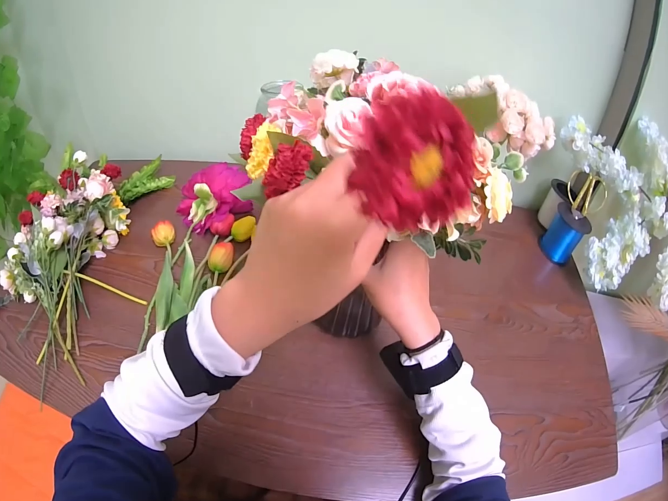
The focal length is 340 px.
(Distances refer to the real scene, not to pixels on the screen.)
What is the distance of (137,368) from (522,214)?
31.73 inches

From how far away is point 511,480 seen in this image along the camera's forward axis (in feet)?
1.04

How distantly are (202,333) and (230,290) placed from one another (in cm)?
3.4

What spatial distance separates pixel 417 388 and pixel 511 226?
0.53 metres

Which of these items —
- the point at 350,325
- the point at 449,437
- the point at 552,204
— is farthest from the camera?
the point at 552,204

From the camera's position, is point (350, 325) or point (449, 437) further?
point (350, 325)

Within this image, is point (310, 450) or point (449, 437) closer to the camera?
point (449, 437)

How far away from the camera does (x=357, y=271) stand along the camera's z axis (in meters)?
0.20

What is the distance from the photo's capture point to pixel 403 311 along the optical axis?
0.32 m

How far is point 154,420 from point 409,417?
301mm

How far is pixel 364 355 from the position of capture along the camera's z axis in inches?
17.14

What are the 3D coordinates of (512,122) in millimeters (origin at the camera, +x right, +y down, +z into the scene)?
(265, -183, 418)

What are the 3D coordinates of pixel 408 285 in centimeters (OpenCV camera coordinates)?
(7.3, 3.4, 32.2)

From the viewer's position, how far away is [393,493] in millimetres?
316

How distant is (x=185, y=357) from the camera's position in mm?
203

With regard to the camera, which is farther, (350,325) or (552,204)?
(552,204)

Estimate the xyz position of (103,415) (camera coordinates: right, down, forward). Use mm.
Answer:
(-175, 130, 194)

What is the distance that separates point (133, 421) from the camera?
199 mm

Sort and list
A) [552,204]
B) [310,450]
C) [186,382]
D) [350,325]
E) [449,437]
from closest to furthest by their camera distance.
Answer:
[186,382] → [449,437] → [310,450] → [350,325] → [552,204]

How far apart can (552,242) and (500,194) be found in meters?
0.49

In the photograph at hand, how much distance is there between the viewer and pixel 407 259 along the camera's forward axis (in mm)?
327

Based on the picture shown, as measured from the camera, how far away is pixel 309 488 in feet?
1.05

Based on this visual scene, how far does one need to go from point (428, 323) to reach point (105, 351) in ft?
1.43
